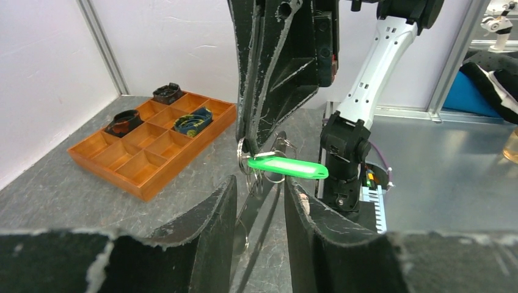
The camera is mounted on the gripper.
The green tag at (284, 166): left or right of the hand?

Confirmed: right.

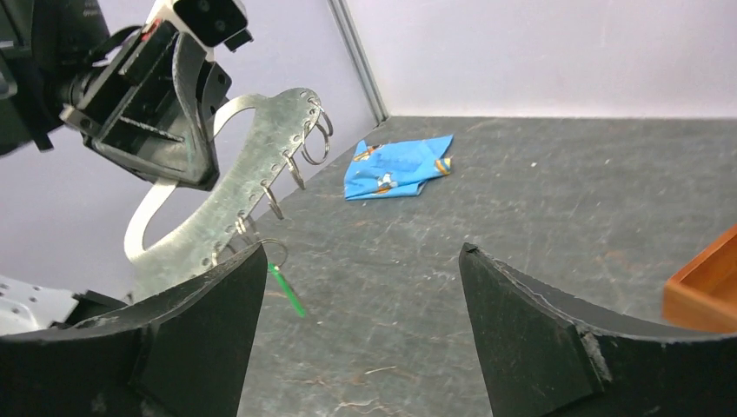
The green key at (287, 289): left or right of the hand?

Confirmed: left.

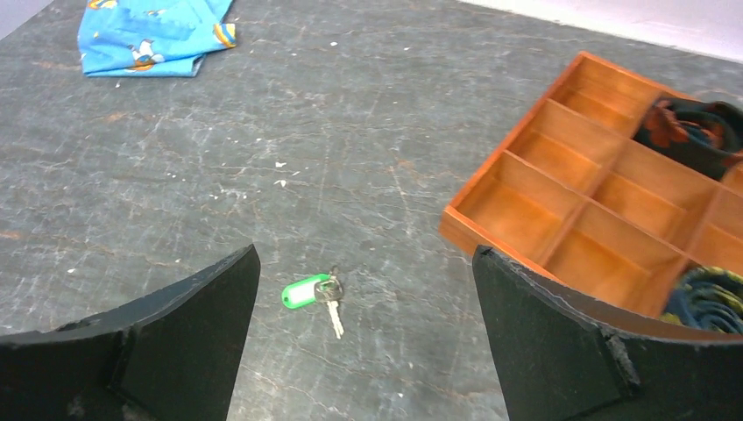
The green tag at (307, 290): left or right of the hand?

Confirmed: left.

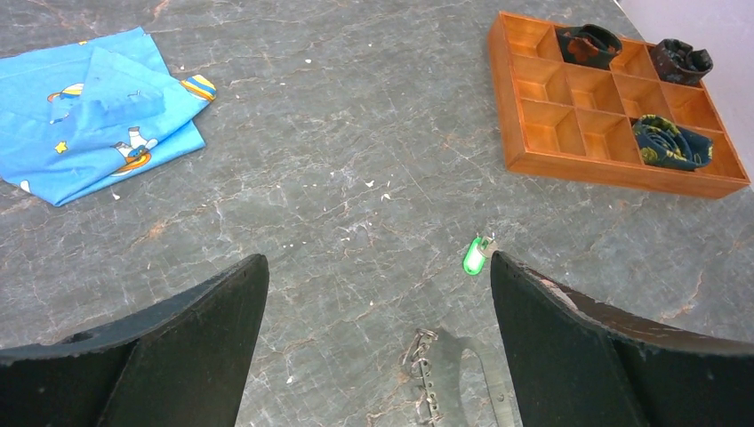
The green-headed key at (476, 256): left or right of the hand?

Confirmed: right.

